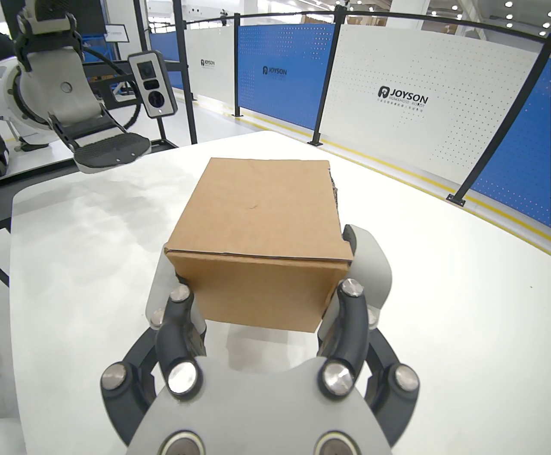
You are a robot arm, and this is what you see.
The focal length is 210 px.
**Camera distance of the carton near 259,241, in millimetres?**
91 mm

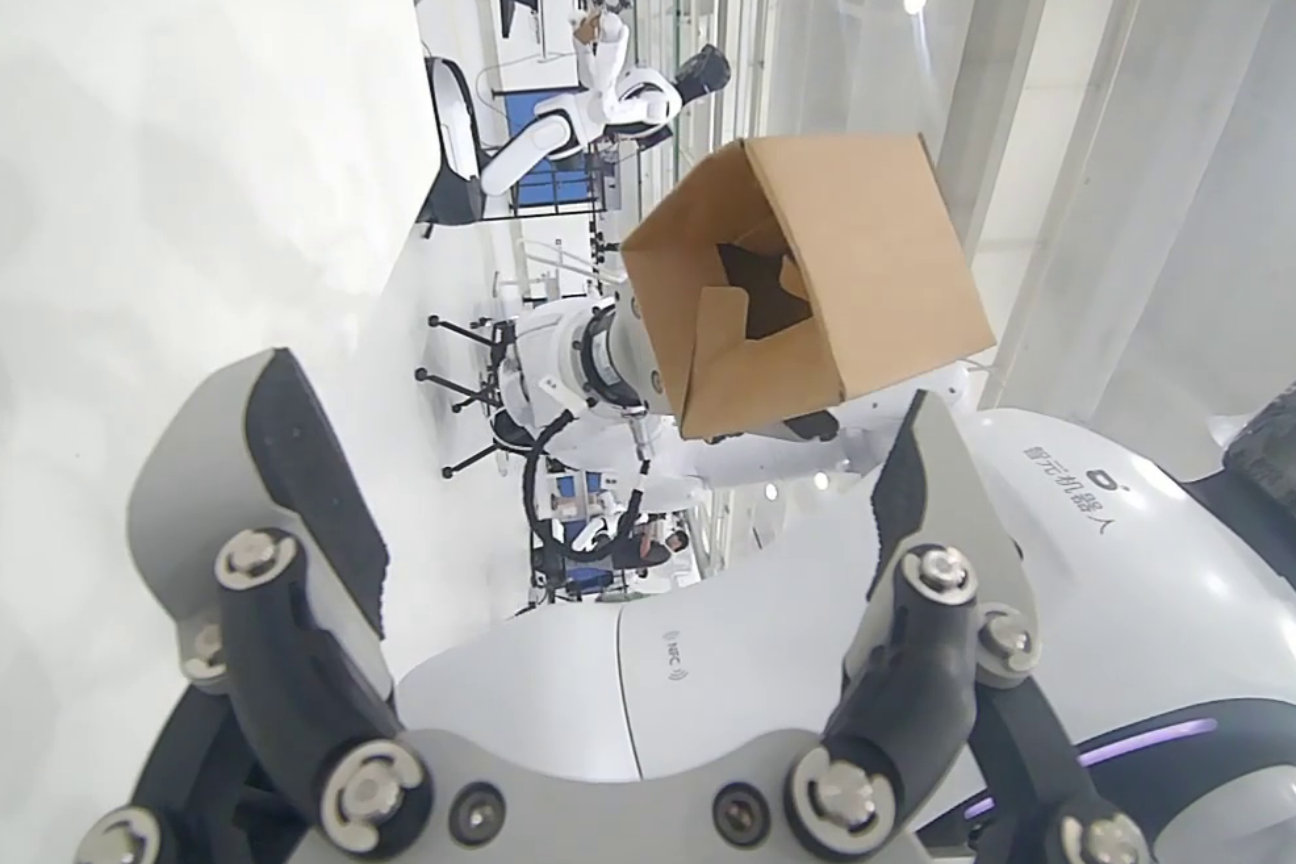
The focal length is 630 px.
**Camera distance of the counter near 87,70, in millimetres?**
180 mm

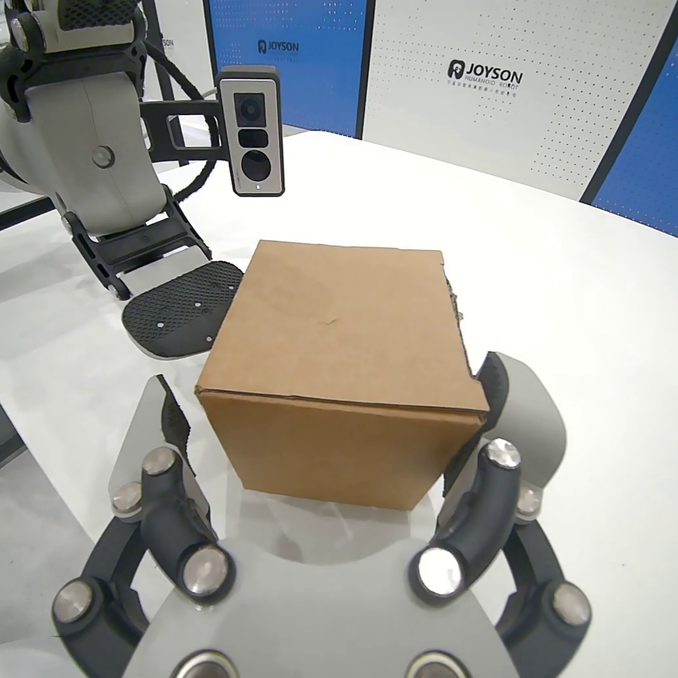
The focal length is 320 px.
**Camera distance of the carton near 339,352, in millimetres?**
97 mm

